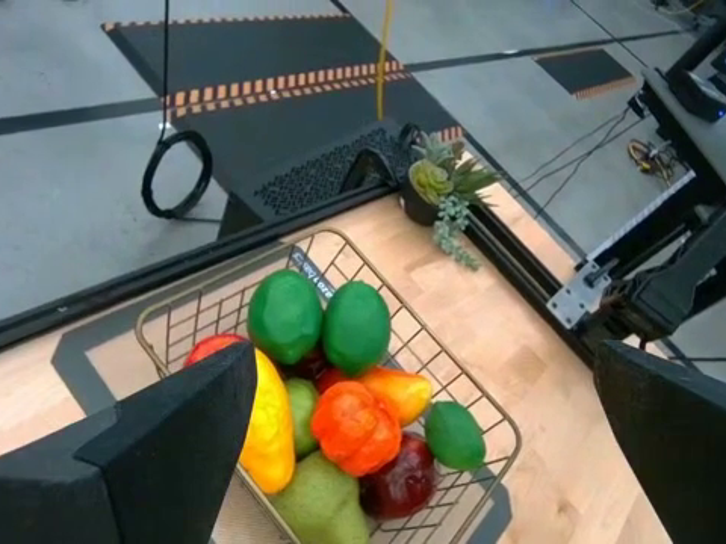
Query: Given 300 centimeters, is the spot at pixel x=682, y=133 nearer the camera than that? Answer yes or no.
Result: yes
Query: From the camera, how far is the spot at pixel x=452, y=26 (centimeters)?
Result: 344.3
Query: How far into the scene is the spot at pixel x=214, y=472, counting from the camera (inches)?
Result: 3.4
